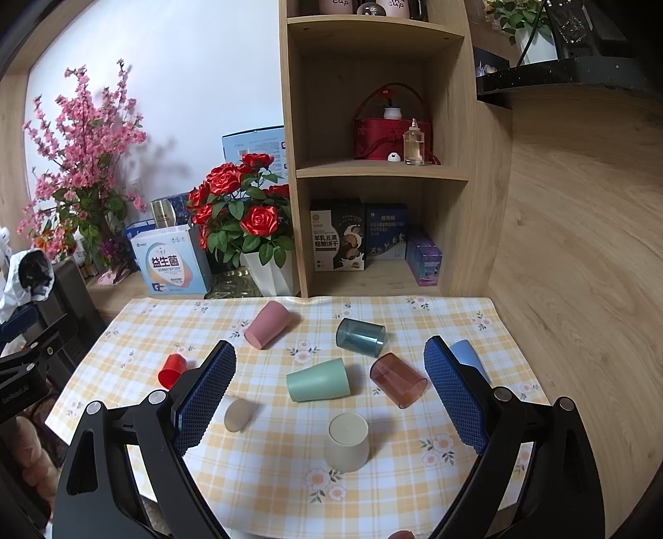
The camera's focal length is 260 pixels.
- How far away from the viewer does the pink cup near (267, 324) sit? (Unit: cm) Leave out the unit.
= 55.1
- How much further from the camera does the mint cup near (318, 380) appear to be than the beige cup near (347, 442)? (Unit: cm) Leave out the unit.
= 14.2
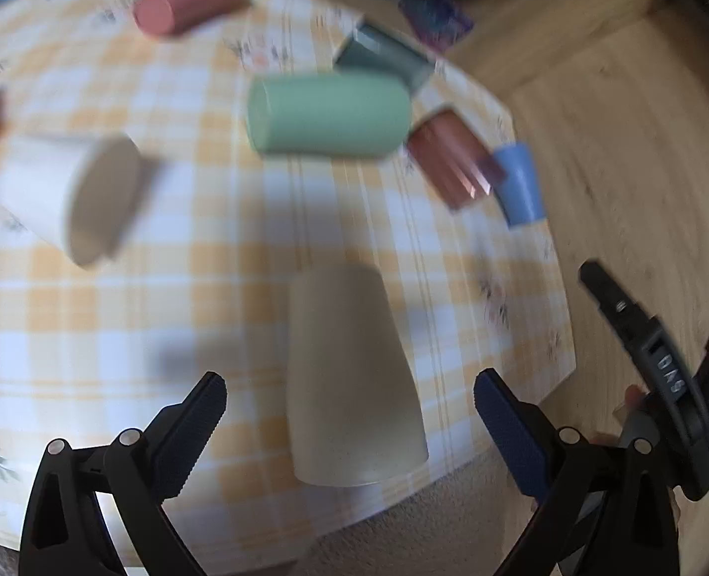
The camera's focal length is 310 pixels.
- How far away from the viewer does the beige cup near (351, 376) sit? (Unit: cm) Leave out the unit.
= 13.3
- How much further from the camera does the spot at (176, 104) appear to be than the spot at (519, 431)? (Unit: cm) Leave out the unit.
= 8.9
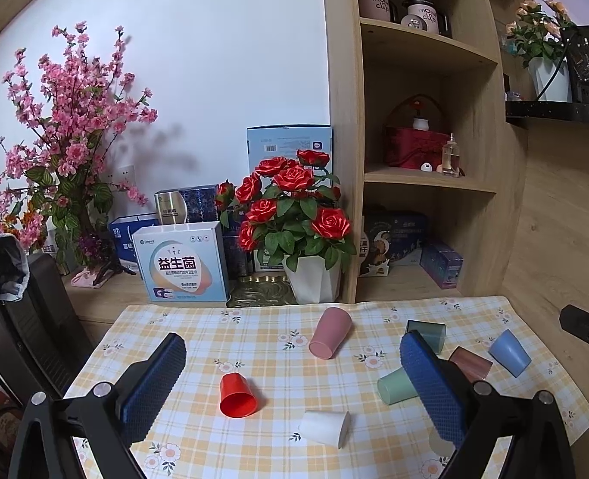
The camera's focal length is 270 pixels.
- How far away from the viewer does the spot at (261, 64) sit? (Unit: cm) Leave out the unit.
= 77.2
